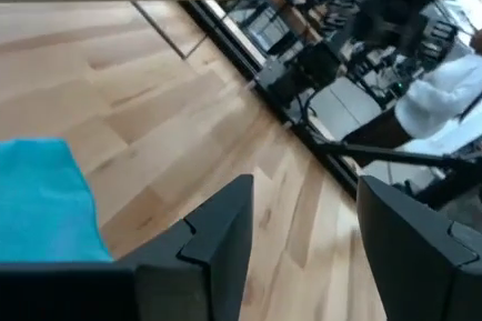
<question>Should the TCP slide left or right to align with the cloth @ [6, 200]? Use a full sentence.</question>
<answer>Compared with the jaws, the cloth @ [6, 200] is off to the left.</answer>
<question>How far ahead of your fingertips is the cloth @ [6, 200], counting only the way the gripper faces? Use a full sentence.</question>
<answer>Along the tool axis, the cloth @ [6, 200] sits beyond the tool tip by 11.9 cm.</answer>
